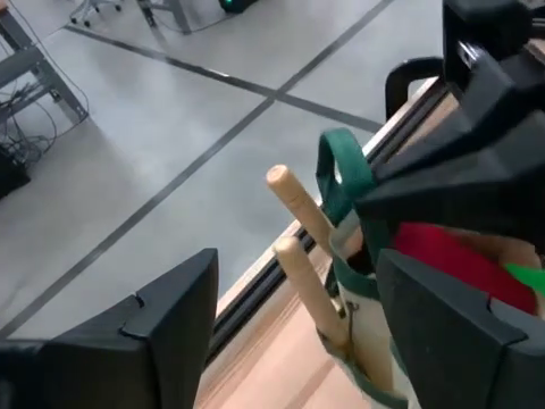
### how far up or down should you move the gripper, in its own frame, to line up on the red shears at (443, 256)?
down: 21 mm

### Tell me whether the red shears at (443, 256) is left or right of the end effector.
right

